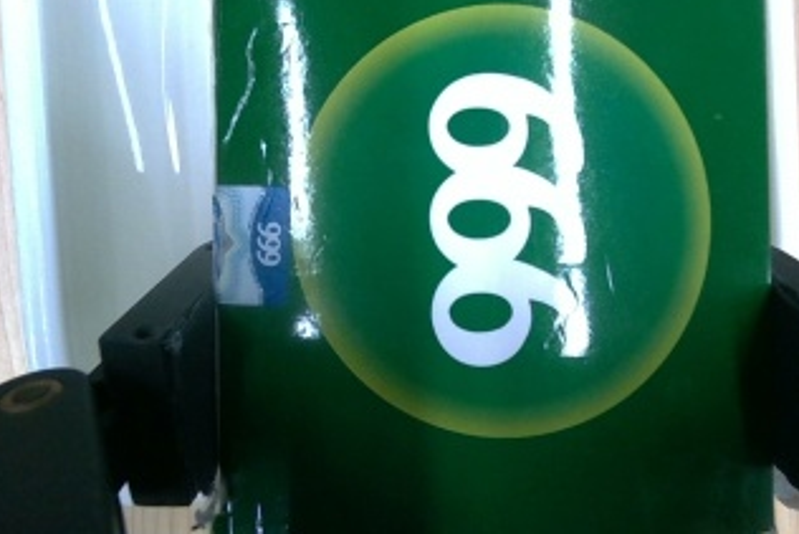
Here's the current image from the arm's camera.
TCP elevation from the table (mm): 140
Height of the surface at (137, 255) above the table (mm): 0
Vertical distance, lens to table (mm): 248
